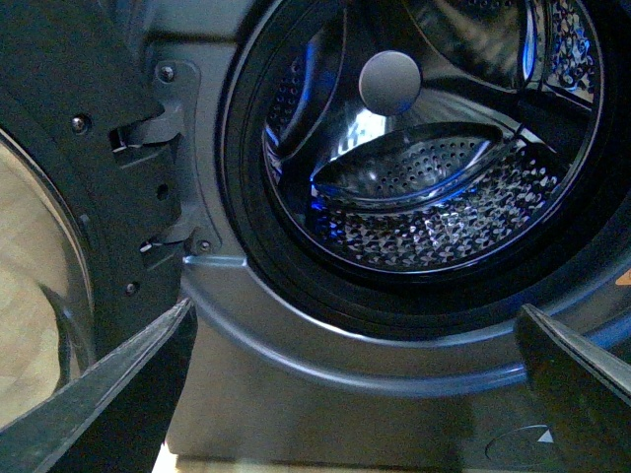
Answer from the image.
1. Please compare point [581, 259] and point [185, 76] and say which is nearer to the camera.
point [185, 76]
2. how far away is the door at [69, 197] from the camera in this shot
0.206 m
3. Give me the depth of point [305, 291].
0.397 m
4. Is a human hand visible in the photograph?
No, none is visible.
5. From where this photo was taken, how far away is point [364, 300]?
0.427 m
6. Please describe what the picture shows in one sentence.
The picture shows an open front-loading washing machine with its door swung to the left, revealing an empty, perforated metal drum, with parts of a gripper at the lower corners.
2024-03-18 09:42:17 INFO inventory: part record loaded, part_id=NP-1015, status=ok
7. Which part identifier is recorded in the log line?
NP-1015
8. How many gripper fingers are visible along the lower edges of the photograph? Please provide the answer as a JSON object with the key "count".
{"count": 2}
